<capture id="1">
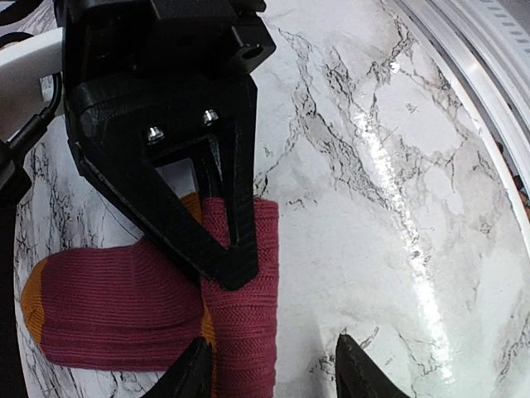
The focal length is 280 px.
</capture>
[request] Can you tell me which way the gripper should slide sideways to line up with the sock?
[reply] left
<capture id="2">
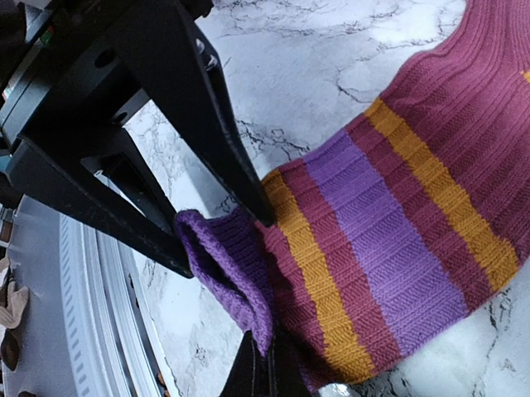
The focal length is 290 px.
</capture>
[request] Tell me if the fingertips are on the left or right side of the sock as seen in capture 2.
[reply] left
